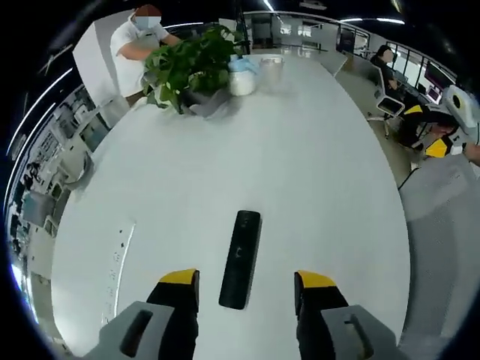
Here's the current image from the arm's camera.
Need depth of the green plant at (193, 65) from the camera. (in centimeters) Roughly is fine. About 33 cm from the camera.
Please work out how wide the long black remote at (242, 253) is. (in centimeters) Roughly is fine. Looks like 4 cm.
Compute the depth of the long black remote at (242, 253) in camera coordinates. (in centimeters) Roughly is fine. That's 22 cm.
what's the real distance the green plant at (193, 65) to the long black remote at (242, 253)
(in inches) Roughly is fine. Straight line: 19 in.
